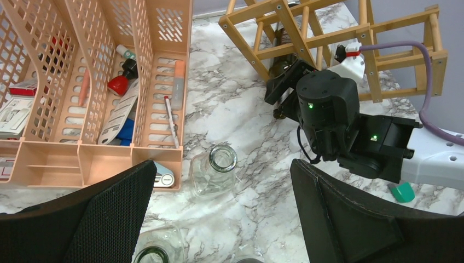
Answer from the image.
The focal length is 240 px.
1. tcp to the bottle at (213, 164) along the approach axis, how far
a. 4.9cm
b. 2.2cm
a
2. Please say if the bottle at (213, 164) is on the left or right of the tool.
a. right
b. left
b
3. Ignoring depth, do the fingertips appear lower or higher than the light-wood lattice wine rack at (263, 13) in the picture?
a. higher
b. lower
b
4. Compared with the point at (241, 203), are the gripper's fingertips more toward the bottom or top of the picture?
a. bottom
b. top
b
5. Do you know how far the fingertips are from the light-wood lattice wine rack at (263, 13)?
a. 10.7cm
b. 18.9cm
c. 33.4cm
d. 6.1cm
c
